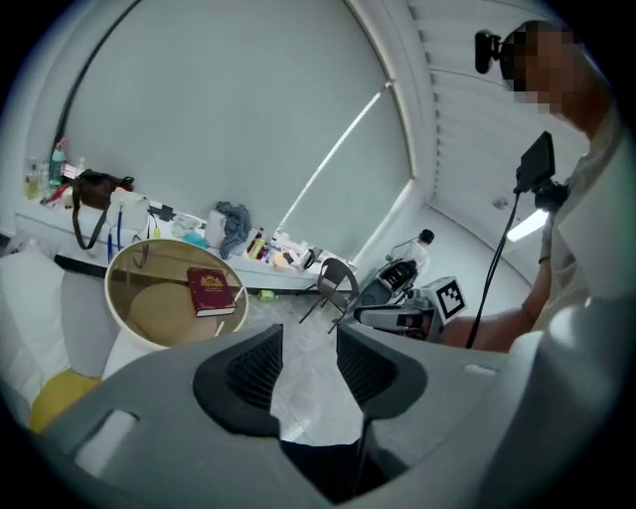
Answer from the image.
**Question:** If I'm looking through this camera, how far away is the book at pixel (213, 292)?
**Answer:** 20.8 in

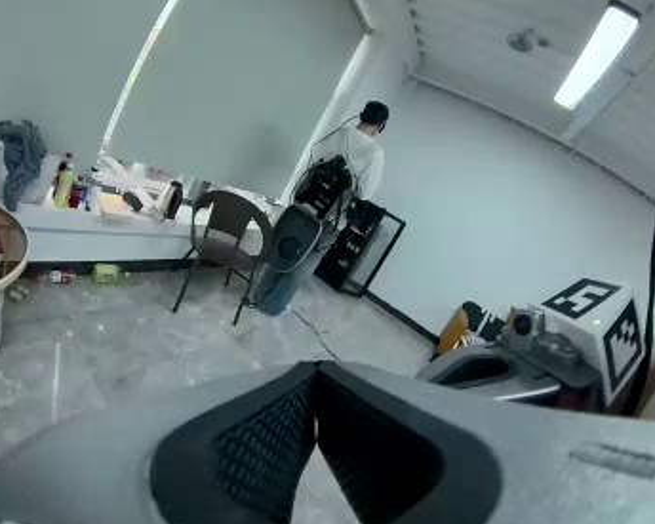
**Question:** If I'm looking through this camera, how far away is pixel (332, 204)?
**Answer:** 60.9 in

